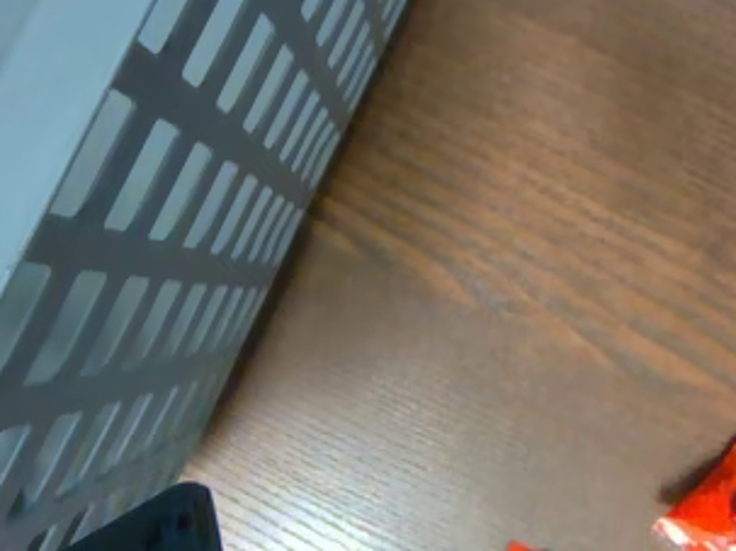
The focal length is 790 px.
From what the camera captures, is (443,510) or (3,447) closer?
(3,447)

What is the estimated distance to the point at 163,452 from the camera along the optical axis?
31.1 centimetres

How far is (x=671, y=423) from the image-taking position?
14.03 inches

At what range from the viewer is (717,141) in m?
0.363

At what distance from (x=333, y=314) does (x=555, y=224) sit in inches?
4.51

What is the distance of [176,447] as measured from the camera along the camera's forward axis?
0.323 m

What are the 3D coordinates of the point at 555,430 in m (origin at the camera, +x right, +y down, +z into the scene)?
(0.089, 0.074, 0.366)

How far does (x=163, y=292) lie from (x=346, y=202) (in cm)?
17.7

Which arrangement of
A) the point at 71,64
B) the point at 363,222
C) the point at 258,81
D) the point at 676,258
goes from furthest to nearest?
the point at 363,222 → the point at 676,258 → the point at 258,81 → the point at 71,64

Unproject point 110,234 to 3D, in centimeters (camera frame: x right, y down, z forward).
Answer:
(-5.3, -0.9, 18.2)

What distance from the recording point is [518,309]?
37.4 cm

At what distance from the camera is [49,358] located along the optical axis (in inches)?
7.16

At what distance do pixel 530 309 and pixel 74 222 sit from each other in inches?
9.80

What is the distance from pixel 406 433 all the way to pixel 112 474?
0.498ft

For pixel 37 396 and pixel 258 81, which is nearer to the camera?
pixel 37 396

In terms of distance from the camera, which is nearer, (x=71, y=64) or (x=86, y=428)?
(x=71, y=64)

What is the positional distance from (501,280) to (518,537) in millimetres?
121

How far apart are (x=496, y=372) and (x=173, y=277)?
19.0cm

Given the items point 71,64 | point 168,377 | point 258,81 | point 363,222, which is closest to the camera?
point 71,64

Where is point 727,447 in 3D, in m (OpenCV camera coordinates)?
(0.169, 0.082, 0.350)

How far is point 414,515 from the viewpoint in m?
0.376

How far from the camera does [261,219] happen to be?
286 millimetres

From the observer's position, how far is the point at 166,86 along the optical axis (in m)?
0.174
